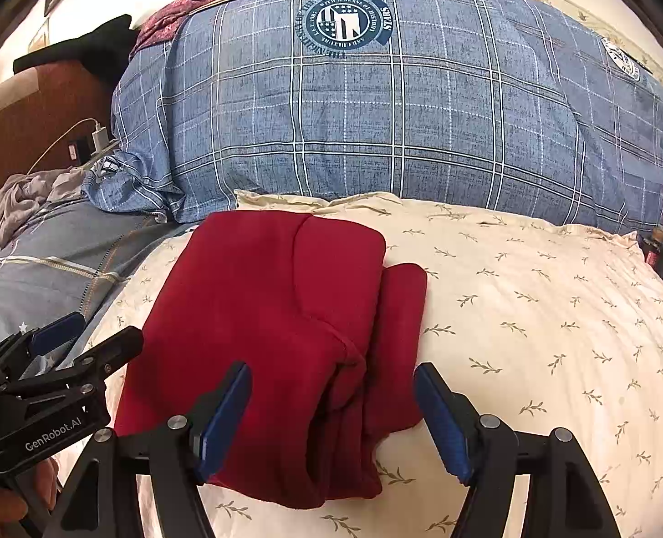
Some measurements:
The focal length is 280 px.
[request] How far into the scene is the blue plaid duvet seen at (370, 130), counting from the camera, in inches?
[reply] about 15.0 inches
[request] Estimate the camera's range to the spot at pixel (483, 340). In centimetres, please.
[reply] about 20.3 centimetres
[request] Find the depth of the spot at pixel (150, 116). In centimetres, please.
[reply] about 41.8 centimetres
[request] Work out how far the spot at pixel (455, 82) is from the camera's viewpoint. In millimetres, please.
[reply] about 326 millimetres
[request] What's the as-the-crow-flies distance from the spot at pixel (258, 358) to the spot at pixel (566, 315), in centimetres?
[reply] about 28.6 centimetres
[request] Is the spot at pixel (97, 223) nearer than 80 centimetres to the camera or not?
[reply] yes
